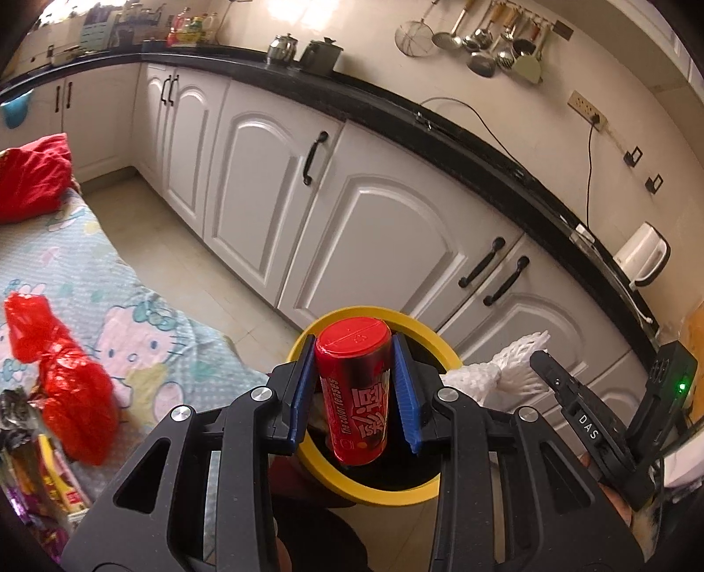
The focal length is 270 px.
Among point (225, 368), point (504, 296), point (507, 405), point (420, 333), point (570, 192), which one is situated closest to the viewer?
point (225, 368)

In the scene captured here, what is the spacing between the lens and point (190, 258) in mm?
950

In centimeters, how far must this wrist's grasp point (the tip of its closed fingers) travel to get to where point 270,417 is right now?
6.4

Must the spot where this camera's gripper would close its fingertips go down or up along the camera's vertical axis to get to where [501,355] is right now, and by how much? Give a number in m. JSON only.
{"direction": "down", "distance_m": 0.034}

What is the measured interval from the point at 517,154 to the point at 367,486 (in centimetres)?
103.2

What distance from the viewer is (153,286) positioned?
0.81 m

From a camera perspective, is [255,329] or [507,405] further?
[255,329]

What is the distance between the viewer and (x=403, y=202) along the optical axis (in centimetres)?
49.6

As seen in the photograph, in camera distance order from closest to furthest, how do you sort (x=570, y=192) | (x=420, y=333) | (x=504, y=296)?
(x=420, y=333)
(x=504, y=296)
(x=570, y=192)

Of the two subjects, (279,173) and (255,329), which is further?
(255,329)

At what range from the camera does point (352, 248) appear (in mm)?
599

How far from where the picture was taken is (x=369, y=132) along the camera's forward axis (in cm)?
45.9

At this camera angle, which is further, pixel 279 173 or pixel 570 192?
pixel 570 192

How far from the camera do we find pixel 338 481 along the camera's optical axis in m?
0.21

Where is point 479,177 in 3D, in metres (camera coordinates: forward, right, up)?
(0.389, 0.211, 0.169)

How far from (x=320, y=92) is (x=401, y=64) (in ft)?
2.07

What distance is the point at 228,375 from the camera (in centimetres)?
20.4

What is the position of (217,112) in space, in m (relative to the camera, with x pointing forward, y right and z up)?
(0.609, -0.390, 0.489)

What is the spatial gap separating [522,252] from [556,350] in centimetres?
24.5

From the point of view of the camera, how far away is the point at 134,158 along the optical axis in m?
1.00

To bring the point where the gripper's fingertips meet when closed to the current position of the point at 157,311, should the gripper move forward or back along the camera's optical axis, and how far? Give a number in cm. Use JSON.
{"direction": "forward", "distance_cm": 7.8}

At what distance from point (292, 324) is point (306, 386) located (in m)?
0.84

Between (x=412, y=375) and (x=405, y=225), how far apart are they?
0.46 metres

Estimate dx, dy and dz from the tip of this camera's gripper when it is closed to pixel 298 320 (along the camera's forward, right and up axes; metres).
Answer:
(0.688, -0.164, -0.091)

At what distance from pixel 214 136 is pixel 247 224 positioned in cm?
30.1

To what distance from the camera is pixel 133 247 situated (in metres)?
0.85

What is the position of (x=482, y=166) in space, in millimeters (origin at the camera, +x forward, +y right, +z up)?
(376, 211, 183)
